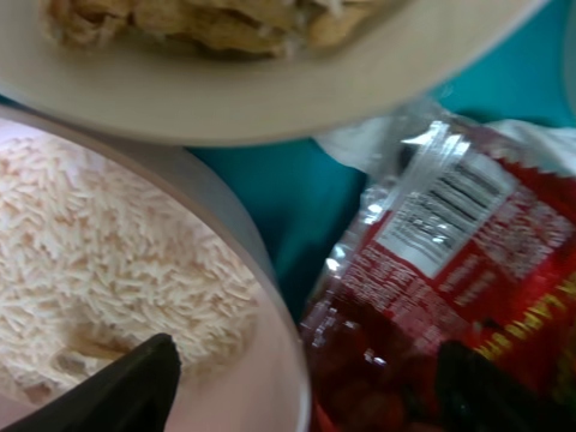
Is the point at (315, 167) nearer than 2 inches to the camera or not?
no

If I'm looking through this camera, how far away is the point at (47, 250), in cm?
Looks like 10.7 centimeters.

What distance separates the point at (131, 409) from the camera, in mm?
That's 73 millimeters.

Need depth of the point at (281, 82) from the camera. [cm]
7.0 centimeters, roughly.

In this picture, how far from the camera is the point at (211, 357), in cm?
It's about 12.3 centimeters away.

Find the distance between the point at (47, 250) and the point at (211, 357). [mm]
Looks like 56 millimeters.

